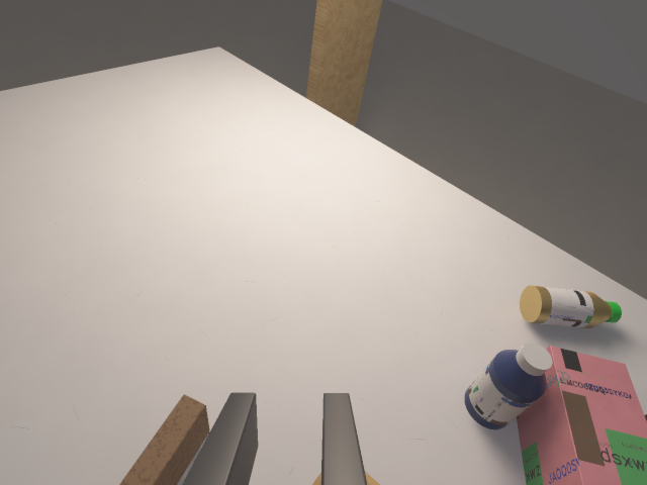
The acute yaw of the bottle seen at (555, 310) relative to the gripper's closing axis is 1°.
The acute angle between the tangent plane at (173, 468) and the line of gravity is 0°.
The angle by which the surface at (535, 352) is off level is 0°.
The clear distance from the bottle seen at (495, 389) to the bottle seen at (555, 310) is 12 cm.
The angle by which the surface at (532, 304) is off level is 90°.
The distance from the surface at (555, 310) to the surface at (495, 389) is 19 cm.
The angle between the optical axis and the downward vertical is 45°.
